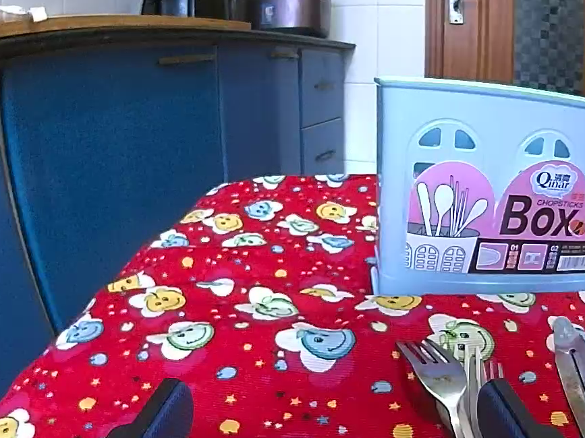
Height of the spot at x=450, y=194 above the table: 6.9 centimeters
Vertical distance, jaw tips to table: 4.4 centimeters
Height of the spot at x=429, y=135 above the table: 10.1 centimeters
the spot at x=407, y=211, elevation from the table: 5.7 centimeters
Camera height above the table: 13.6 centimeters
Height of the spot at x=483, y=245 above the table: 3.9 centimeters
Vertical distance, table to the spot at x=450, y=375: 1.6 centimeters
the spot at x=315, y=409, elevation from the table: 0.0 centimeters
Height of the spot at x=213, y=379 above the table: 0.0 centimeters
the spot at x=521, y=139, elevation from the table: 10.4 centimeters
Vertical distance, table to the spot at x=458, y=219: 5.4 centimeters
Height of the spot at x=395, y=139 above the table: 9.8 centimeters
